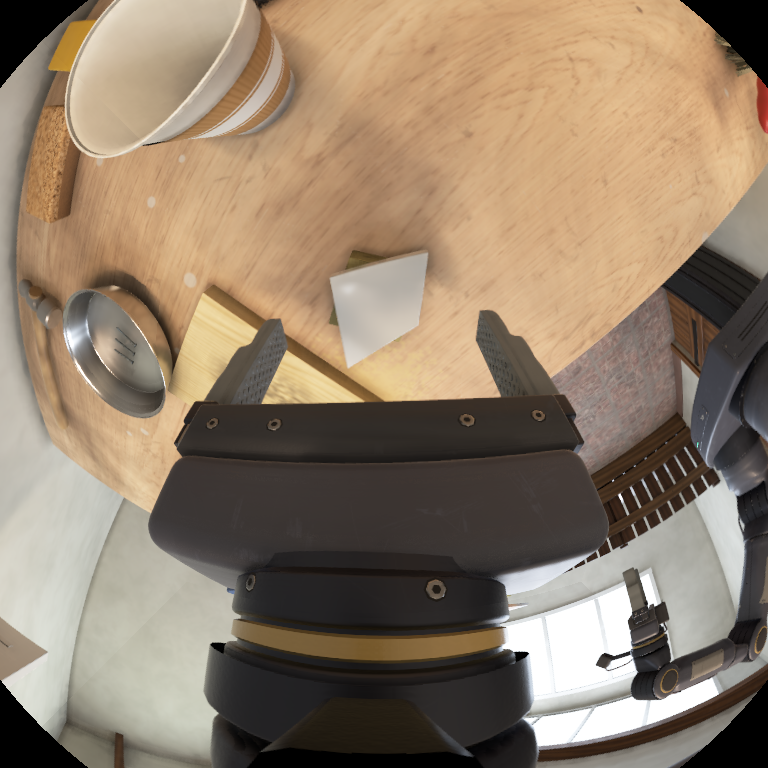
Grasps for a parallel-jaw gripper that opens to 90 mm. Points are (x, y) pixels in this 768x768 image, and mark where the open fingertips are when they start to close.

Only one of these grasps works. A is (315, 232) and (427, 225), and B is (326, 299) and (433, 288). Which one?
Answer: B

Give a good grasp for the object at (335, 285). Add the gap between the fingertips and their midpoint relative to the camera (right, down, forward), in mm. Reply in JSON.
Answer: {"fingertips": [[326, 306], [434, 296]], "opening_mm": 78, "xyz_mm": [-3, -59, 201]}

